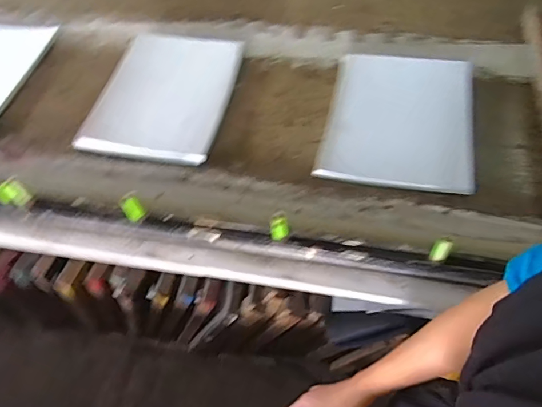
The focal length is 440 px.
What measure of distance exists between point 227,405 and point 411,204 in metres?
0.992

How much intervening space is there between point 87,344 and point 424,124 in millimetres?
1213

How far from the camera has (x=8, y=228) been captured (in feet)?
2.017

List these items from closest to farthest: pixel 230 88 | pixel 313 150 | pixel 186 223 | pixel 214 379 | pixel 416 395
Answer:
pixel 416 395
pixel 186 223
pixel 313 150
pixel 230 88
pixel 214 379

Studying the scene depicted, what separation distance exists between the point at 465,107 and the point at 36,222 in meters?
0.652

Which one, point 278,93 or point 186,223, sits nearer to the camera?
point 186,223

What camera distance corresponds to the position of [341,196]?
61.4cm

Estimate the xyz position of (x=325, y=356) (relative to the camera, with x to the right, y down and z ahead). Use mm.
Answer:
(152, 432, 1236)

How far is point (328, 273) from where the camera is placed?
1.802 ft

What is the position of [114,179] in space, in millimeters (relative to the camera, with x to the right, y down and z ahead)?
(-233, -36, 653)

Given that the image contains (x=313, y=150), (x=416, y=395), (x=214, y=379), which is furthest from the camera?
(x=214, y=379)

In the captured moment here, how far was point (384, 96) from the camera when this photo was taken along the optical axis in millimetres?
715

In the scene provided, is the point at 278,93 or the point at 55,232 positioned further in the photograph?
the point at 278,93

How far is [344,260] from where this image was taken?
544 mm

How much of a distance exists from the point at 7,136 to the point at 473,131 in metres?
0.738

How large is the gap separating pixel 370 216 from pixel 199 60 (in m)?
0.400

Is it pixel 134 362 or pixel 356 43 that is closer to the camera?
pixel 356 43

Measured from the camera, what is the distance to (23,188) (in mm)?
583

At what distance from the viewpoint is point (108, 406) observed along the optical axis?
129.8cm

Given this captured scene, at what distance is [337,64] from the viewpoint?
30.43 inches

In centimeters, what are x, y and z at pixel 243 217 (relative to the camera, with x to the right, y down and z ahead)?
(-3.8, 2.0, 61.5)

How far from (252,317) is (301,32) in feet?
2.066

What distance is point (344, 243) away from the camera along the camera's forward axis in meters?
0.538
